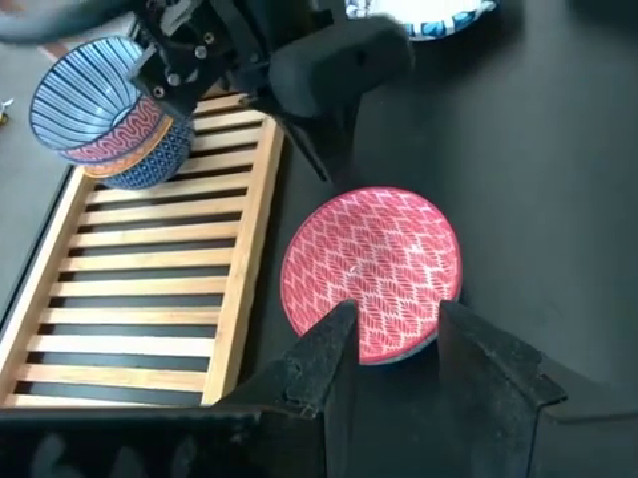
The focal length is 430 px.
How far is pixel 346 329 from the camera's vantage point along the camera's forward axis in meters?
0.09

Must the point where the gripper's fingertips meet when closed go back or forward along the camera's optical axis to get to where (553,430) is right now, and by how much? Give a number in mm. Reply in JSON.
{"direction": "back", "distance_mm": 56}

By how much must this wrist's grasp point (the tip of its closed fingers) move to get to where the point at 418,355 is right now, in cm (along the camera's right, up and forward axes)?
(4.8, -6.0, 18.3)

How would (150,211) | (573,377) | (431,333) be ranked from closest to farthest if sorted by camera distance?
(573,377) → (431,333) → (150,211)

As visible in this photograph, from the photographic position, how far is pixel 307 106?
0.18 m

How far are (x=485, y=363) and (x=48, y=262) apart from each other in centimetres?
50.4

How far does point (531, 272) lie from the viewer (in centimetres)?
28.5

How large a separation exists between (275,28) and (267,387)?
0.20 m

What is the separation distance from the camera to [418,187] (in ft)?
1.14

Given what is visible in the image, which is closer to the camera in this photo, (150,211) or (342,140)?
(342,140)

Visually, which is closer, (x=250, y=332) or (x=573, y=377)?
(x=573, y=377)

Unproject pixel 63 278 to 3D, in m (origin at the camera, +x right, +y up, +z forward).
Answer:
(-0.263, -0.041, 0.469)

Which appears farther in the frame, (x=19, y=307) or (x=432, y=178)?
(x=19, y=307)

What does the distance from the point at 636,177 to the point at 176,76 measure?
0.995 feet

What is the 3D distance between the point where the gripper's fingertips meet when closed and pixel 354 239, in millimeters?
171

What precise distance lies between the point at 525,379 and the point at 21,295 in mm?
534

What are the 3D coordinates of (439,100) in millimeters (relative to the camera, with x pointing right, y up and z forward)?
(108, 125, 379)

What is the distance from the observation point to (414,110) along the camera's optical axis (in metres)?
0.38

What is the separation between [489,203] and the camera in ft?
1.04

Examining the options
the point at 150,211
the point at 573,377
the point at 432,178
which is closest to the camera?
the point at 573,377

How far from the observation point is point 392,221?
27.1 cm

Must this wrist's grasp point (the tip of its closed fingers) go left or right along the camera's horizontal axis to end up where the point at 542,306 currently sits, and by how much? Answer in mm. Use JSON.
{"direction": "right", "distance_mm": 129}

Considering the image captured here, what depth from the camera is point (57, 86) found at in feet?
1.39

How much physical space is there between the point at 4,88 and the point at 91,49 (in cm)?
297.2

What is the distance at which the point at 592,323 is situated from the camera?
25.7 cm

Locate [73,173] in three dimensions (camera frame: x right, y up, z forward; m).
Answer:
(-0.278, 0.075, 0.518)

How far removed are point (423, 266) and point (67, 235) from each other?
1.326 feet
